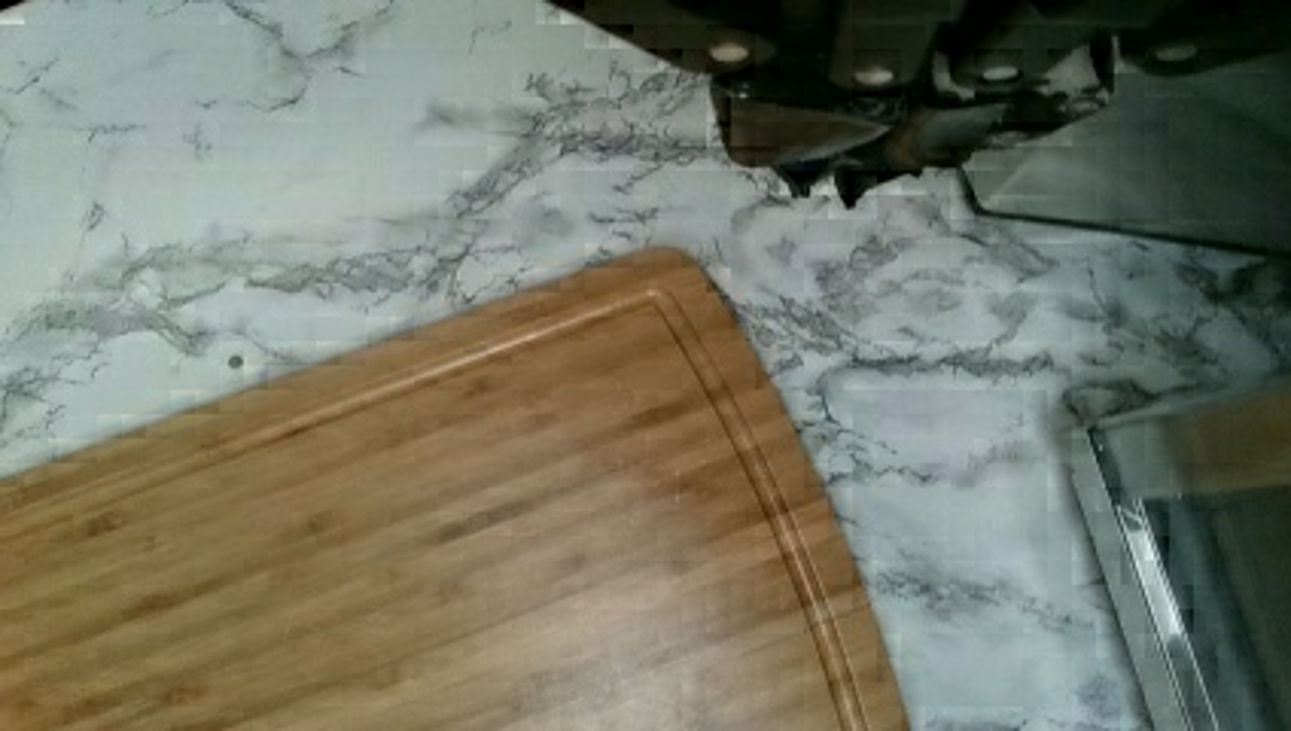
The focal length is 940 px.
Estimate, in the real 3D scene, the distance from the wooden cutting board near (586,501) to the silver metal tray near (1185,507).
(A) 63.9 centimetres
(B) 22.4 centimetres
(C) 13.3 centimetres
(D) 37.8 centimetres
(B)
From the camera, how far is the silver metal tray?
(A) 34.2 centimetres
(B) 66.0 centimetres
(A)
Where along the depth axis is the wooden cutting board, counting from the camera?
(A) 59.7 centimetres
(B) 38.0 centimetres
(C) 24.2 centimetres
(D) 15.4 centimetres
(B)
